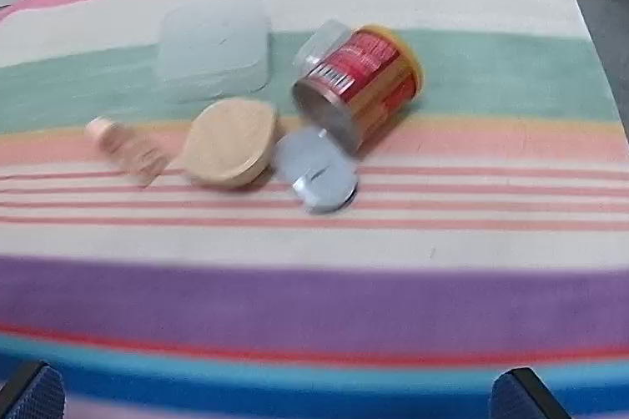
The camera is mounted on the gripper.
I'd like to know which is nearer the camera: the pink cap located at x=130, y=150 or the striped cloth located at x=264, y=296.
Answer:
The striped cloth.
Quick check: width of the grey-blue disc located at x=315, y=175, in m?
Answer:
About 0.039 m.
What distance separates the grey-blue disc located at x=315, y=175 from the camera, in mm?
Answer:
About 304 mm.
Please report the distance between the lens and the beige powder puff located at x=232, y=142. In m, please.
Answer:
About 0.316 m.
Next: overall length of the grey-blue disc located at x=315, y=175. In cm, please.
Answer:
About 5.9 cm.
